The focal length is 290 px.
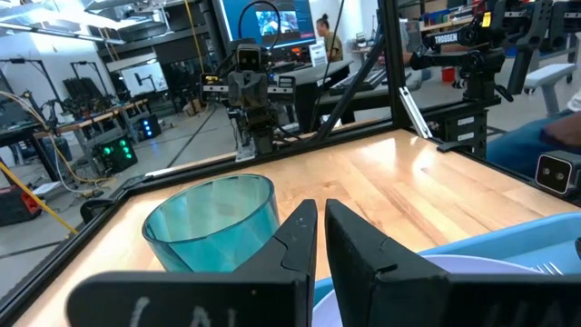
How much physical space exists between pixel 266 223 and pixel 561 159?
0.397m

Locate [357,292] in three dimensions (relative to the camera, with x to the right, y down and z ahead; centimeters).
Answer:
(1.5, 3.0, 6.9)

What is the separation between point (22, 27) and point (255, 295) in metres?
6.136

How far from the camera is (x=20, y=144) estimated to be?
12.446ft

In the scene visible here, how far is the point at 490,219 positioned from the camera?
0.365 metres

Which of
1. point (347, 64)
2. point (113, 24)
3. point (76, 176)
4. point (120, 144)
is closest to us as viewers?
point (347, 64)

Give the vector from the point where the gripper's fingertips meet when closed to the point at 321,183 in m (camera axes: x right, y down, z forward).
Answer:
(0.045, 0.014, 0.460)

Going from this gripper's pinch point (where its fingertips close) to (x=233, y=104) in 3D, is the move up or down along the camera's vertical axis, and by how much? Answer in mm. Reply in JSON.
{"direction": "up", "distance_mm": 137}

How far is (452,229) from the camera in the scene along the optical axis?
36.5 cm

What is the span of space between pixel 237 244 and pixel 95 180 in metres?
4.628

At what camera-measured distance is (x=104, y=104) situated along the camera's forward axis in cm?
454.3

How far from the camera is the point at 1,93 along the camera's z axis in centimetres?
358.9

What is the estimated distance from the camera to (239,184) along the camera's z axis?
0.757ft

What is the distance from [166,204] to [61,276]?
40.7 centimetres

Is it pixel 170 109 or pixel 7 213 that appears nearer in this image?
pixel 7 213

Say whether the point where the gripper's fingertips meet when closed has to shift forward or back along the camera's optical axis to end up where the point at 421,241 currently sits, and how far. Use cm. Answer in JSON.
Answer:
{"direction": "forward", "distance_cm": 24.9}

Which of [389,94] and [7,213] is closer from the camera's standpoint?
[389,94]

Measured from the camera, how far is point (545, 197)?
0.381 metres

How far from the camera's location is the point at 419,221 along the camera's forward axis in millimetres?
396

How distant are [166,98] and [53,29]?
186.6 centimetres

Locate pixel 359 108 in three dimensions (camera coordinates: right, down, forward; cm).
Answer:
(22.9, -19.9, 100.5)

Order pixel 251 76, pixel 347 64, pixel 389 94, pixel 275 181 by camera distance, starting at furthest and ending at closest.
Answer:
pixel 347 64
pixel 389 94
pixel 275 181
pixel 251 76

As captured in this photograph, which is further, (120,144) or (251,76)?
(120,144)

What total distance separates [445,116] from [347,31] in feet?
13.446

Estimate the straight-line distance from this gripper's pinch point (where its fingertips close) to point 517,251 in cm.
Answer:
30.0

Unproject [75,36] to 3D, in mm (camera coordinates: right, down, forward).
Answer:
(-3460, -2068, 4629)

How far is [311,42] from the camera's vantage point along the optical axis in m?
1.544
